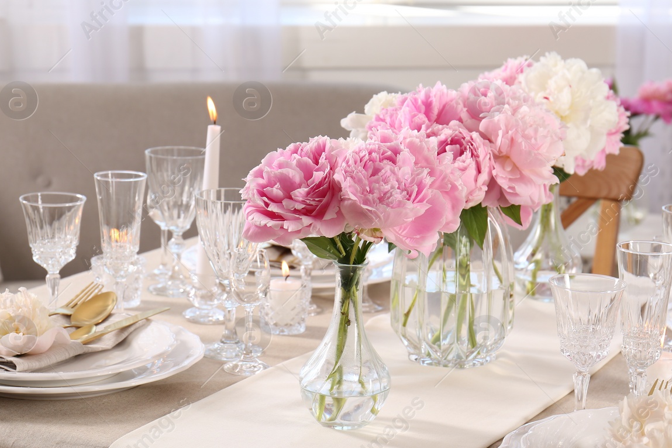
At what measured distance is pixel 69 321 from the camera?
1.16 m

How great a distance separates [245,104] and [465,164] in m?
1.67

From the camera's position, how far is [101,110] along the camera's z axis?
2.41 meters

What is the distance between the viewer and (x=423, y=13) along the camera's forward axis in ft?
11.0

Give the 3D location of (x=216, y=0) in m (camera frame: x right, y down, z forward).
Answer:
(-0.39, -0.72, 2.92)

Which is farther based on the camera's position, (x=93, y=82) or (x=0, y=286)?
(x=93, y=82)

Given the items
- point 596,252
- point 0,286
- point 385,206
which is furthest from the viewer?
point 0,286

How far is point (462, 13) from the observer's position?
342cm

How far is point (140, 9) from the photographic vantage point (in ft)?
9.60

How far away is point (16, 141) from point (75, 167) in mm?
158

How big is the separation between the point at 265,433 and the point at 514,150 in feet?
1.33

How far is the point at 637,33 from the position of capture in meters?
3.17

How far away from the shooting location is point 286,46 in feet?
9.97

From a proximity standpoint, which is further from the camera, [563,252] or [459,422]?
[563,252]

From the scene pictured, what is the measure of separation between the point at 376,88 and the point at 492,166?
1664 mm

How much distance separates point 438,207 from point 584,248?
6.30ft

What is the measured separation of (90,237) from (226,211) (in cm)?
145

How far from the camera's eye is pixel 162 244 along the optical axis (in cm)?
154

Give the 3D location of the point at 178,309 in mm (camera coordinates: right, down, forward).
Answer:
(-236, 128, 1359)

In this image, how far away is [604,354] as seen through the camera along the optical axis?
0.93 metres

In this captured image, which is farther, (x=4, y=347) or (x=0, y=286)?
(x=0, y=286)

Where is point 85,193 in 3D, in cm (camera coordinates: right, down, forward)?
(-66, -8, 240)

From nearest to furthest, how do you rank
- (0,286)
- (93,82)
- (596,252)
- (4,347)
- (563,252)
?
(4,347) < (563,252) < (596,252) < (0,286) < (93,82)
